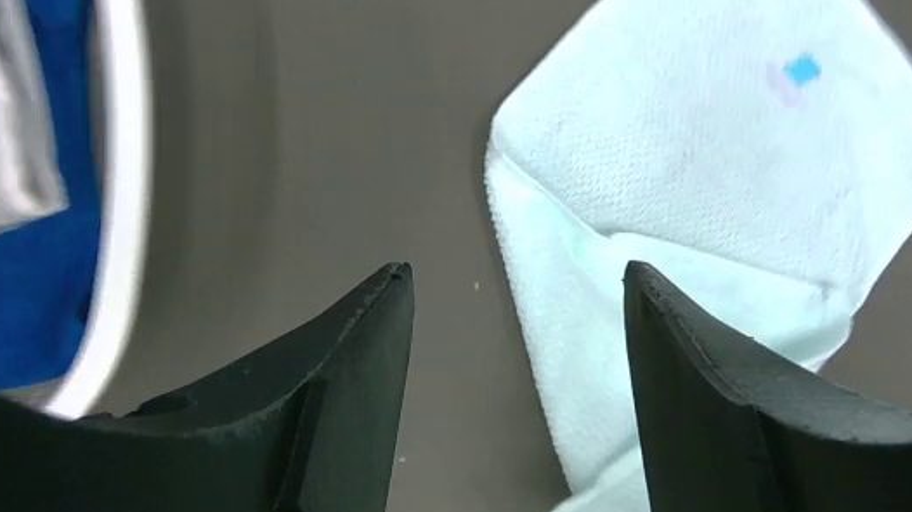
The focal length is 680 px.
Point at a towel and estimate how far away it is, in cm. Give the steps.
Position in the image: (732, 129)
Opposite edges: (497, 114), (829, 353)
Span in the image = √((829 - 497)² + (353 - 114)²) = 409 px
Physical span ≈ 23.5 cm
Distance from the camera = focal length × physical span / span in the image = 680 × 23.5 / 409 = 39.1 cm
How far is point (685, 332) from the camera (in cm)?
10.3
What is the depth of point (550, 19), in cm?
37.6
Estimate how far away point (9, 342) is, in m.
0.248
